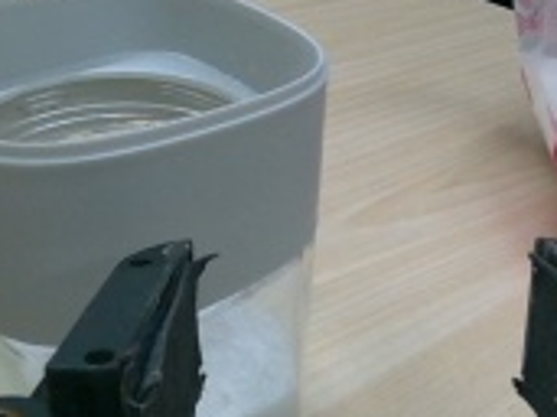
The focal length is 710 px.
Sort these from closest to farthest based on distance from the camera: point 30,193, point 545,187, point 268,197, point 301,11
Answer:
point 30,193 < point 268,197 < point 545,187 < point 301,11

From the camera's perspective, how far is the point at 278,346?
152 mm

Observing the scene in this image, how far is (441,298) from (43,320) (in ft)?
0.498

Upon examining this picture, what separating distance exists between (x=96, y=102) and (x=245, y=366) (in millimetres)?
69

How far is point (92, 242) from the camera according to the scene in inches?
4.28

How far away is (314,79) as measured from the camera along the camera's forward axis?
0.405 ft

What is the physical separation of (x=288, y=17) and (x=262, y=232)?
1.193ft

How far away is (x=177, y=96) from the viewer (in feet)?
0.536

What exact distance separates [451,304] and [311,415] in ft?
0.223

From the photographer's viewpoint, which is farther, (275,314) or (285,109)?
(275,314)

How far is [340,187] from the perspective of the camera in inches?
11.44

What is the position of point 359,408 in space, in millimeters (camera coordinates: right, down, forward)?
(23, 56, 193)

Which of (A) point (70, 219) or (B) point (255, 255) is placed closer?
(A) point (70, 219)

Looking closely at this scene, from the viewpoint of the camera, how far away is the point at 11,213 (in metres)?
0.105

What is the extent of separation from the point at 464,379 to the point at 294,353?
68 mm

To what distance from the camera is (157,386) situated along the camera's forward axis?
0.244 feet

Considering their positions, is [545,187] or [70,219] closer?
[70,219]

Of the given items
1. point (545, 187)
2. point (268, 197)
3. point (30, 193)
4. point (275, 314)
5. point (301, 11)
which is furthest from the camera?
point (301, 11)

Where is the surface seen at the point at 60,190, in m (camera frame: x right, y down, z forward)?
(-0.031, -0.002, 0.103)

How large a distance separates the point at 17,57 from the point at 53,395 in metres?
0.106

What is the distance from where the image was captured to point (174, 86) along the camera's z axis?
16.4 centimetres

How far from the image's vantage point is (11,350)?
0.388 ft

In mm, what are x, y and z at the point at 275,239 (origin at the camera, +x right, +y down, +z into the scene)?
(0, 6, 131)
